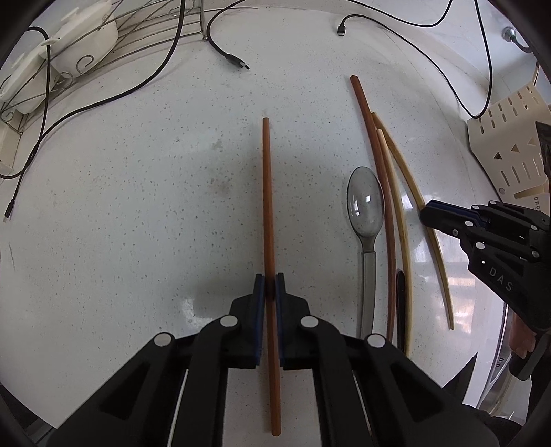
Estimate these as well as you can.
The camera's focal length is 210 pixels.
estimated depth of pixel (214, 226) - 5 inches
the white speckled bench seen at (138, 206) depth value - 5 inches
